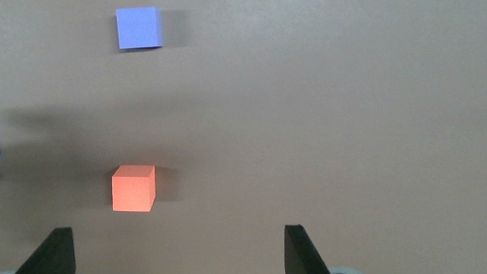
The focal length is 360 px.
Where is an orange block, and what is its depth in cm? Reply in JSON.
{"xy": [133, 187], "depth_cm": 58.1}
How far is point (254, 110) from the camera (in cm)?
62.0
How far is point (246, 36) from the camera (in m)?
0.598
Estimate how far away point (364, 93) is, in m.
0.609
